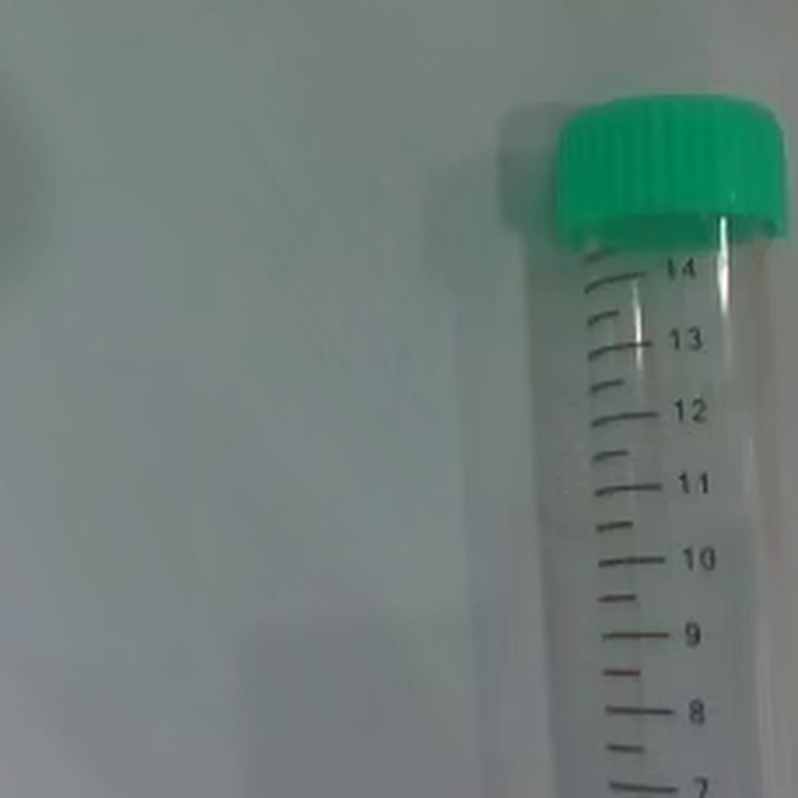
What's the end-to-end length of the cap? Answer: 2.0 cm
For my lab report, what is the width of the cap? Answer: 1.3 cm
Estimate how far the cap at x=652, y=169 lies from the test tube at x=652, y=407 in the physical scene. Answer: 2.3 cm
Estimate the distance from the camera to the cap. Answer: 18.9 cm
